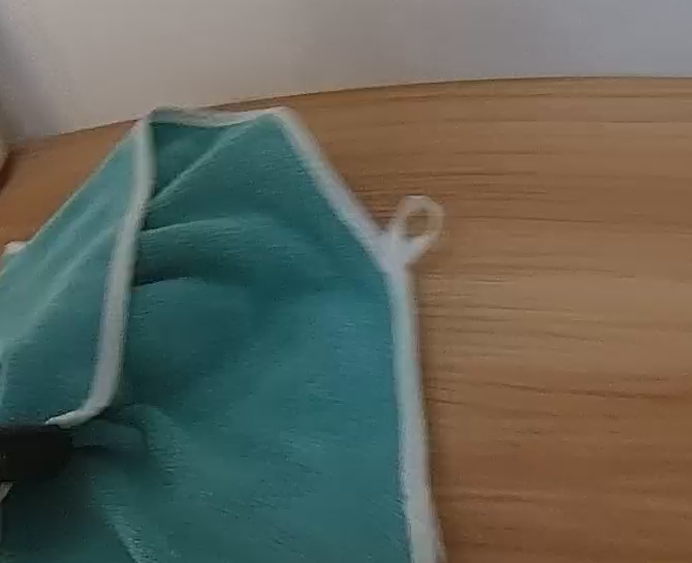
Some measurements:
Q: Is pixel <224, 44> further away from the camera than pixel <531, 449>? Answer in JSON.
A: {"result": true}
Q: is pixel <326, 263> nearer to camera compared to pixel <344, 478>
Answer in JSON.
A: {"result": false}
Q: Can you estimate how far pixel <326, 263> is from pixel <224, 44> (centimetres)? Answer in JSON.
A: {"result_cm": 21.3}
Q: How far does pixel <359, 518> lie from the point of view of this shot (centimetres)? Answer in JSON.
A: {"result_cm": 23.5}
Q: Where along the depth axis is pixel <124, 518>, counting from the camera (centimetres)? Answer in JSON.
A: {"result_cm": 24.5}
Q: Tell me how far it is between pixel <344, 478> and pixel <346, 180>. Report lengths in centimetres. Answer in JSON.
A: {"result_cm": 16.3}
Q: Is the camera more than 20 centimeters away from pixel <346, 180>? Answer in JSON.
A: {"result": true}
